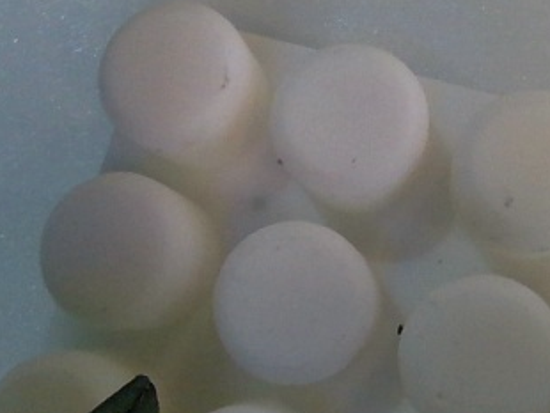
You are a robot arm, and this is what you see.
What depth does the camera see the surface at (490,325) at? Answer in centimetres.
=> 11 cm.
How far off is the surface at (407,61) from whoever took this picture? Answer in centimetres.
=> 15 cm.
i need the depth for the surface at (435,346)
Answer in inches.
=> 4 in.
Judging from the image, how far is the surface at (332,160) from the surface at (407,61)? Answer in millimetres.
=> 46 mm.
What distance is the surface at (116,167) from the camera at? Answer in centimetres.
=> 16 cm.
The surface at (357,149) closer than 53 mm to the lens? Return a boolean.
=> False
